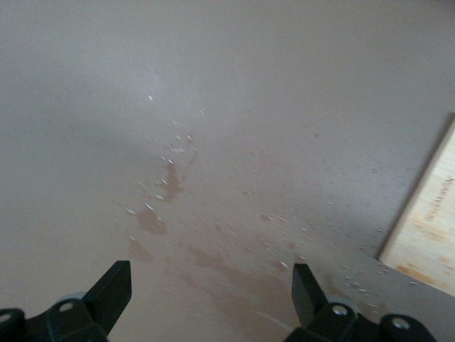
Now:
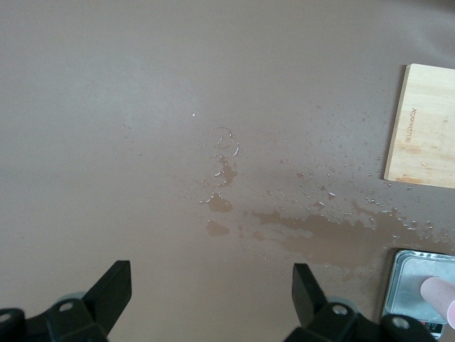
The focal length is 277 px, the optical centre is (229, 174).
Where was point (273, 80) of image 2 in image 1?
[264, 83]
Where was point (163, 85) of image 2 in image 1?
[123, 50]
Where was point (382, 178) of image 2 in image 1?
[377, 258]
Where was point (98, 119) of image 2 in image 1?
[35, 69]
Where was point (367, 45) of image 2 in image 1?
[408, 71]
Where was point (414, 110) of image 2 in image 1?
[451, 179]
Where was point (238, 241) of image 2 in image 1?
[161, 276]
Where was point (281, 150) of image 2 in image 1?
[249, 178]
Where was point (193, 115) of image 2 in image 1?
[150, 98]
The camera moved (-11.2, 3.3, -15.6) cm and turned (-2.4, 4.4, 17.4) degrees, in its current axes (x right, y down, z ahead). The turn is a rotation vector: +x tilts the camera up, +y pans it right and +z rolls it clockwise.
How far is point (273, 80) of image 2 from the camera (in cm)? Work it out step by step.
Same point in image 1: (264, 83)
Lens distortion: small
With the camera's turn undone = (264, 83) rotated by (2.4, -4.4, -17.4) degrees = (212, 67)
Disparity in x = 212 - 273 = -61 px
Pixels from centre = 212 - 229 = -17 px
Depth = (focal length * move right - pixels from centre * move ahead) / disparity = (277 * (-11.2) - (-17) * (-15.6)) / (-61) = (-3102.4 - 265.2) / (-61) = -3367.6 / (-61) = 55.2 cm
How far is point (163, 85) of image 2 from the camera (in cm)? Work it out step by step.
Same point in image 1: (123, 50)
Lens distortion: small
With the camera's turn undone = (123, 50) rotated by (2.4, -4.4, -17.4) degrees = (60, 74)
Disparity in x = 60 - 163 = -103 px
Pixels from centre = 60 - 229 = -169 px
Depth = (focal length * move right - pixels from centre * move ahead) / disparity = (277 * (-11.2) - (-169) * (-15.6)) / (-103) = (-3102.4 - 2636.4) / (-103) = -5738.8 / (-103) = 55.7 cm
